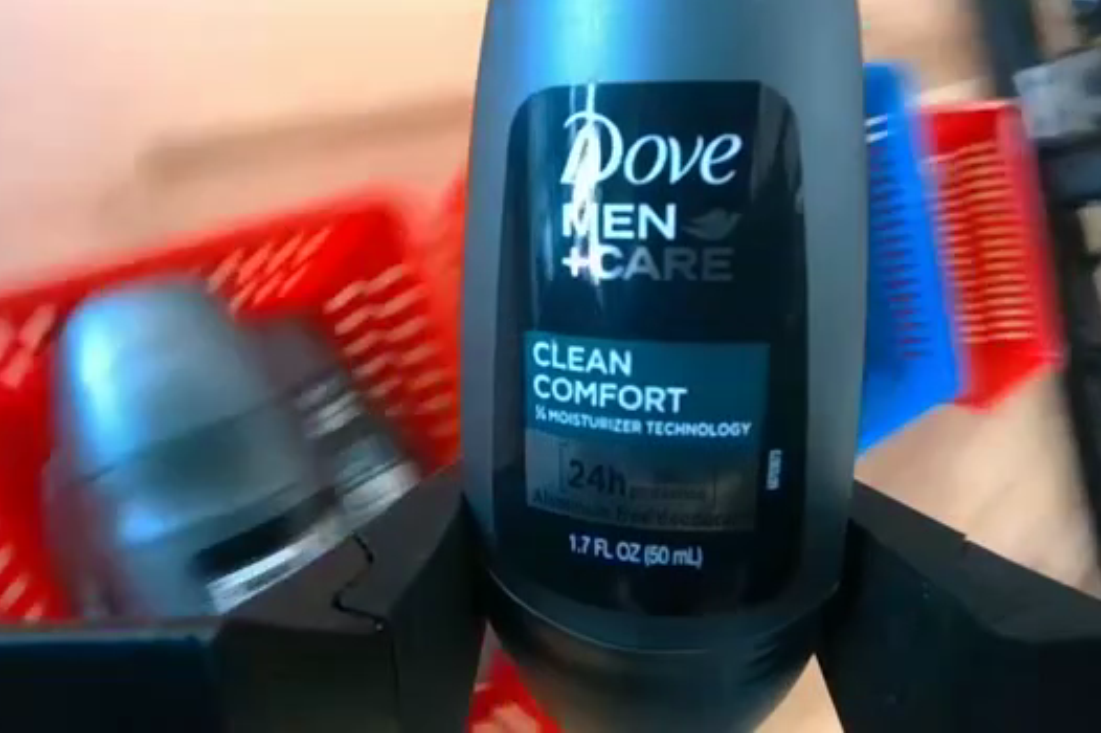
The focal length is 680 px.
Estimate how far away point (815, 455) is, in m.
0.075
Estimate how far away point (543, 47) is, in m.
0.071
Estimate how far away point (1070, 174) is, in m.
0.483
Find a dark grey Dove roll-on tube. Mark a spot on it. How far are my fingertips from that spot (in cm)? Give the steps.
Where the fingertips would meet: at (637, 480), depth ≈ 11.0 cm
Dark grey Dove roll-on tube: at (664, 290), depth ≈ 7.0 cm
Ahead = object depth - fingertip depth = 7.0 - 11.0 = -4.0 cm
Right of the fingertips ≈ -0.1 cm
Down from the fingertips ≈ -2.6 cm
Distance = √(ahead² + right² + down²) = √((-4.0)² + (-0.1)² + (-2.6)²) = 4.8 cm
